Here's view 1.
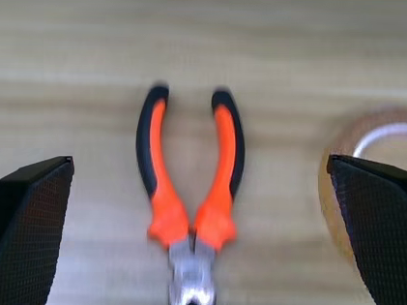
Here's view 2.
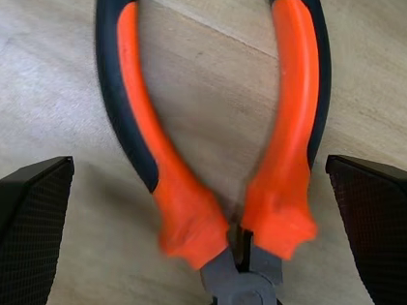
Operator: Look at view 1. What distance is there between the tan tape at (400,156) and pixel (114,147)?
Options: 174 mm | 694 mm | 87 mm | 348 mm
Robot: 174 mm
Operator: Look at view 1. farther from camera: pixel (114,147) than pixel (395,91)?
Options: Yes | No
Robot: No
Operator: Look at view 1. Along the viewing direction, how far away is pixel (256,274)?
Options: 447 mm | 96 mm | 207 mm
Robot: 207 mm
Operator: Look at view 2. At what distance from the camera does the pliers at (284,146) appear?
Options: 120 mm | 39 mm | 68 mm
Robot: 120 mm
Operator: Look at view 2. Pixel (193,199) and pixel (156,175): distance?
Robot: 13 mm
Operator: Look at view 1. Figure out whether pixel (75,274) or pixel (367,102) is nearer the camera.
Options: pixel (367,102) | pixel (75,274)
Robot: pixel (75,274)
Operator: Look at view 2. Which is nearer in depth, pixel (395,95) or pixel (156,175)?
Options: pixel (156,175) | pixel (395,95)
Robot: pixel (156,175)
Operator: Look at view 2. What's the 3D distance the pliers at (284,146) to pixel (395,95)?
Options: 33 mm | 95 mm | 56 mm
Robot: 56 mm
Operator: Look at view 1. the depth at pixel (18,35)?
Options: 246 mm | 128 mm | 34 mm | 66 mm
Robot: 246 mm
